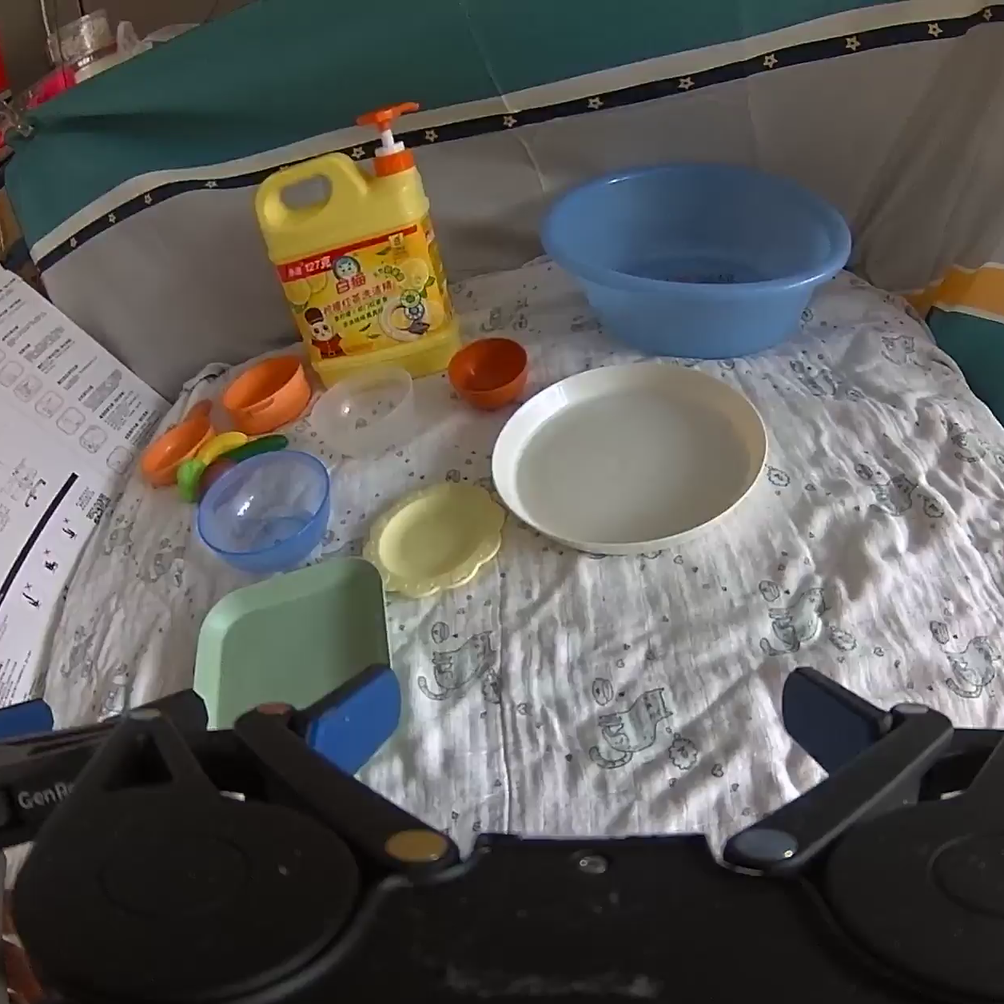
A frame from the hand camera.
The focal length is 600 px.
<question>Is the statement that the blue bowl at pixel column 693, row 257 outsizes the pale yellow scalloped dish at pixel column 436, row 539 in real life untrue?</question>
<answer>no</answer>
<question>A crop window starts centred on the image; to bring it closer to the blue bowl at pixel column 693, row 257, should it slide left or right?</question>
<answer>right</answer>
